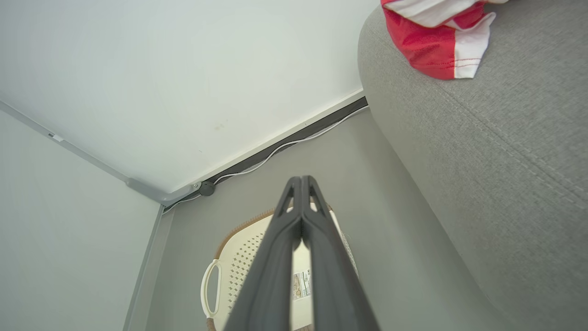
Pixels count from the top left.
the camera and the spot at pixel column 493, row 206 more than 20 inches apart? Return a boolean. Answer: false
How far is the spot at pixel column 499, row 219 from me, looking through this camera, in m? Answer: 0.171
